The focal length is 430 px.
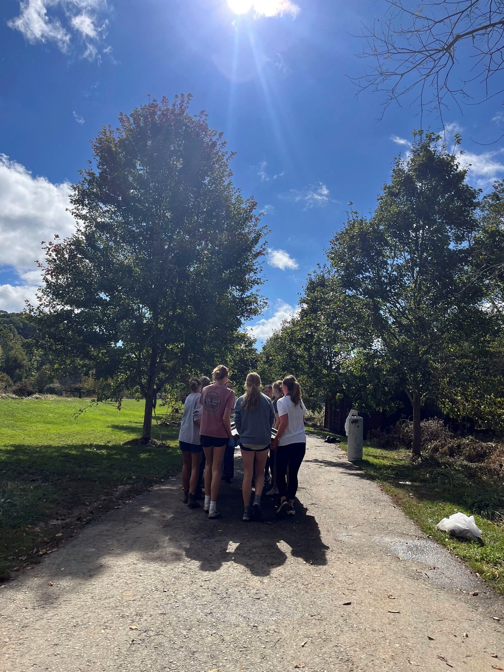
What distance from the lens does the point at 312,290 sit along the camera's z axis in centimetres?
3316

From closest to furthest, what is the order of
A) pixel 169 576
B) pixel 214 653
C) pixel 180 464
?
pixel 214 653, pixel 169 576, pixel 180 464

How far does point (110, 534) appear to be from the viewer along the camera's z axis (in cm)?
542

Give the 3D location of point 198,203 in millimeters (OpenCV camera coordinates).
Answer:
(-1990, -4918, 16062)

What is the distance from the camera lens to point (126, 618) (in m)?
3.32

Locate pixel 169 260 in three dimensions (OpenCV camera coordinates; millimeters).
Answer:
(-2801, -2572, 14602)

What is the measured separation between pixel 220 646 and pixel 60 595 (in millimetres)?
1578

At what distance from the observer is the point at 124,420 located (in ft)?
101

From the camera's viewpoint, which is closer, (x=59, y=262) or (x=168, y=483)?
(x=168, y=483)

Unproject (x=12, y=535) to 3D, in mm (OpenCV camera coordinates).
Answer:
(-2816, 2347, 5066)

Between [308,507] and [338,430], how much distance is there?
27.5 metres

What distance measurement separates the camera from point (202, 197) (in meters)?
16.2

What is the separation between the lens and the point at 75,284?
14938 millimetres

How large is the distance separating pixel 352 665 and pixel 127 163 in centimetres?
1644

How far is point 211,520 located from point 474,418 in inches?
466

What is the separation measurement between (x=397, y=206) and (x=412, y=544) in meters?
11.7

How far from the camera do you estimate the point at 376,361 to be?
1459 centimetres

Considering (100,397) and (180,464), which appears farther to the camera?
(100,397)

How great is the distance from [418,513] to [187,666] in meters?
5.34

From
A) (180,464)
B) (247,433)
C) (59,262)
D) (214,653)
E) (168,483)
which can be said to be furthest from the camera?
(59,262)

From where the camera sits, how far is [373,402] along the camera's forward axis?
17.1 metres

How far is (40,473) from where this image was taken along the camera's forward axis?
356 inches

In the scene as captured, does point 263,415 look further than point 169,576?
Yes
